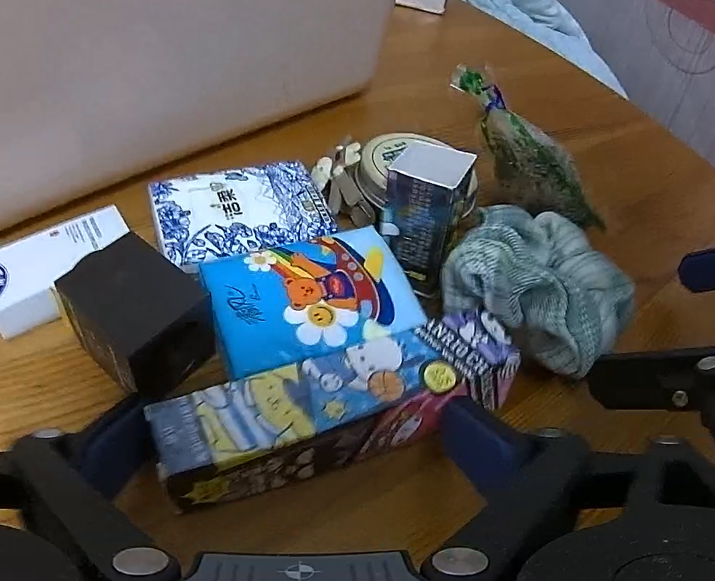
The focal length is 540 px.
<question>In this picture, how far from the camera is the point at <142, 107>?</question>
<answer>0.195 m</answer>
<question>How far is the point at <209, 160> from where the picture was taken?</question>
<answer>0.243 m</answer>
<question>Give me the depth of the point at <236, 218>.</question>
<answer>0.192 m</answer>
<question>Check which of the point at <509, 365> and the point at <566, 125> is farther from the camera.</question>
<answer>the point at <566, 125></answer>
